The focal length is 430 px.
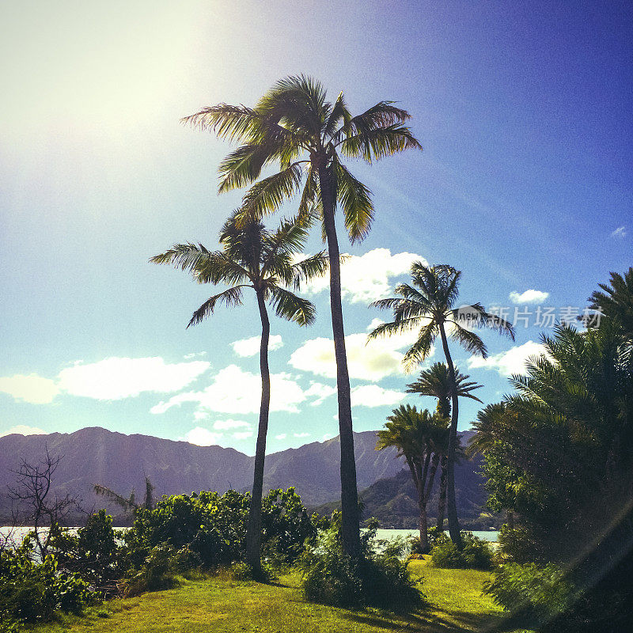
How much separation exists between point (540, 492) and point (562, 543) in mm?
1042

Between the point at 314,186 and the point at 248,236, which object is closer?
the point at 314,186

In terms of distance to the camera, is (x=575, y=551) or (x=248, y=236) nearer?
(x=575, y=551)

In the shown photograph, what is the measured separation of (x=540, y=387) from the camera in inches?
399

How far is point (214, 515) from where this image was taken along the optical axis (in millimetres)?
19156

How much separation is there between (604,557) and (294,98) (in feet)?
46.3

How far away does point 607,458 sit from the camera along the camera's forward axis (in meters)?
8.42

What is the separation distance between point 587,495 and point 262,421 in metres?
11.4

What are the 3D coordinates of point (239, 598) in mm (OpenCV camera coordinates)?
(-1943, 7104, 10930)

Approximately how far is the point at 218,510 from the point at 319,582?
10.7 metres

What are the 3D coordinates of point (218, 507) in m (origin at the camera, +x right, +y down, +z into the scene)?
(-4.65, 9.10, 20.66)

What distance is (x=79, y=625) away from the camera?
8195 millimetres

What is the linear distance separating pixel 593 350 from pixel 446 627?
6359 millimetres

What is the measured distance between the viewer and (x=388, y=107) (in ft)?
45.4

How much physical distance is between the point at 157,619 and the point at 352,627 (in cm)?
396

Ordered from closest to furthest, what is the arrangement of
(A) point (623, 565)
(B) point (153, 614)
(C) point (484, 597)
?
1. (A) point (623, 565)
2. (B) point (153, 614)
3. (C) point (484, 597)

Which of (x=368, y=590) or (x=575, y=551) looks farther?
(x=368, y=590)

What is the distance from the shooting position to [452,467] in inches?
910

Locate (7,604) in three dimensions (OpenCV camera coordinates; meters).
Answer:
(-5.35, 5.00, 7.52)

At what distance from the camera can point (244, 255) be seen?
733 inches

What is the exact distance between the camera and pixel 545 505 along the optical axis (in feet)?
29.2

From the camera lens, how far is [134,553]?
13.8 metres

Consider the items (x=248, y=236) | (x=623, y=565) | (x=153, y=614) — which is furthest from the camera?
(x=248, y=236)
